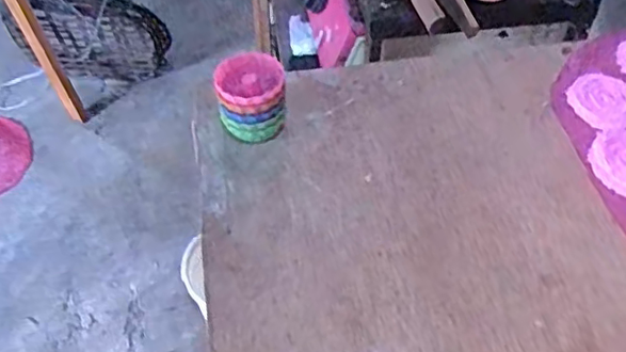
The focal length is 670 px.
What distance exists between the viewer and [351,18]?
96.2 cm

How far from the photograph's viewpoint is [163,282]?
5.355 ft

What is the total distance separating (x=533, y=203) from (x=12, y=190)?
65.17 inches

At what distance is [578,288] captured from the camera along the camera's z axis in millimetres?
538

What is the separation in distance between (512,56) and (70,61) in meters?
1.642

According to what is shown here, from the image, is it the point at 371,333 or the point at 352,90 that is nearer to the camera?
the point at 371,333

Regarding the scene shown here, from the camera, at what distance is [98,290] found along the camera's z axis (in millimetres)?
1652

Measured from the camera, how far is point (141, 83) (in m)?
2.184

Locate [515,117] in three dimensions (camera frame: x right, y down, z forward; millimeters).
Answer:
(194, -56, 647)

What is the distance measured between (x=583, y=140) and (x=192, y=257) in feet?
2.964

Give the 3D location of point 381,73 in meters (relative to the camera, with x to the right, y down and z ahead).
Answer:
(0.069, -0.104, 0.682)

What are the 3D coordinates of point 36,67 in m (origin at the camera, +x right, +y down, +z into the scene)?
(-0.840, -0.329, 2.041)

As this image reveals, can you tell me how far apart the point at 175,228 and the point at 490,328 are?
125.2cm

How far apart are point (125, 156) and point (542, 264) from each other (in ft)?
5.035

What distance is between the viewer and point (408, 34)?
35.43 inches

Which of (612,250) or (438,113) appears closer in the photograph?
(612,250)

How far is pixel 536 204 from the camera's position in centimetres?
58.5

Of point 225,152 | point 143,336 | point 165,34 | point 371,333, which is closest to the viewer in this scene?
point 371,333

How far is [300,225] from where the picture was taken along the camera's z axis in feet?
1.899

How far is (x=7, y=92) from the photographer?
6.934ft

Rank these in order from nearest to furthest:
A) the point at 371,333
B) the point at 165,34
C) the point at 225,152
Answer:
1. the point at 371,333
2. the point at 225,152
3. the point at 165,34

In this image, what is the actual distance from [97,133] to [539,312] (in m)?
1.729

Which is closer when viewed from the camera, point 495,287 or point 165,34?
point 495,287
